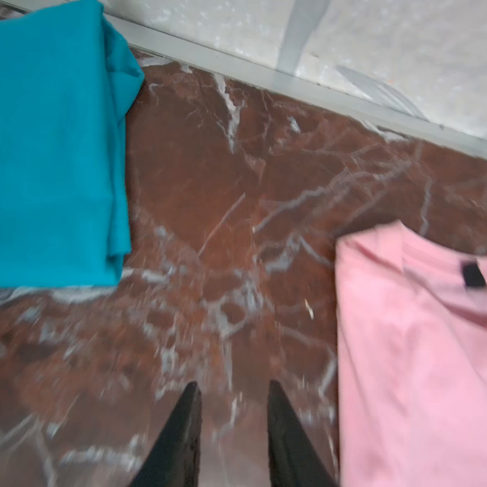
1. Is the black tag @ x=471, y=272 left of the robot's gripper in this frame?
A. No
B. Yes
A.
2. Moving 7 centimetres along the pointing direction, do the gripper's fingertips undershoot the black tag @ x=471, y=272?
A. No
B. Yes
B.
